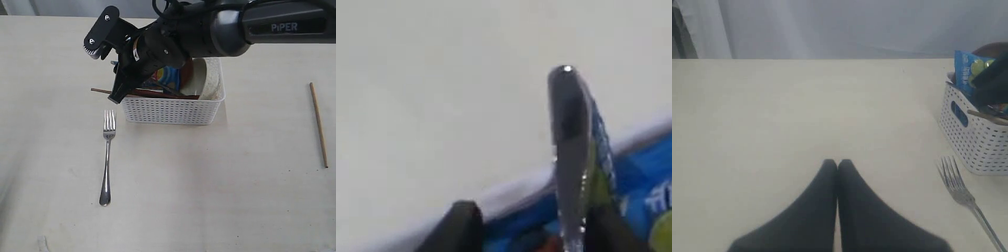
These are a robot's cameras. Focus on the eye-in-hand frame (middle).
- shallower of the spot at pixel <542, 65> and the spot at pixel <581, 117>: the spot at pixel <581, 117>
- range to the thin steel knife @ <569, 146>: 5 in
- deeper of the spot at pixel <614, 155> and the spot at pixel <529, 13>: the spot at pixel <529, 13>
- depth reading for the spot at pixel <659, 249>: 6 in
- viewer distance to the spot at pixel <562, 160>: 5 in
